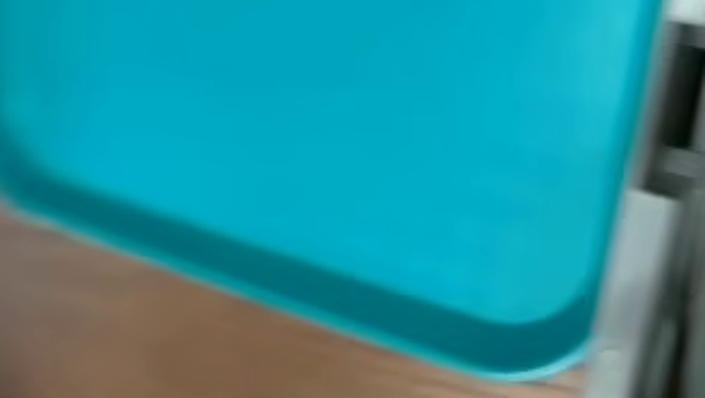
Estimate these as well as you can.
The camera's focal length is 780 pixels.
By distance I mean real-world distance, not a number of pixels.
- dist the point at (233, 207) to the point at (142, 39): 3 inches
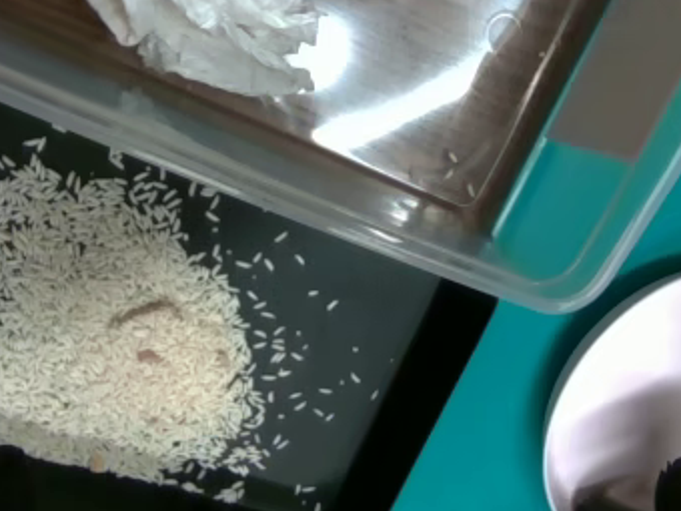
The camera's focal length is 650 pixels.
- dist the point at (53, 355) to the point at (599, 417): 11 inches
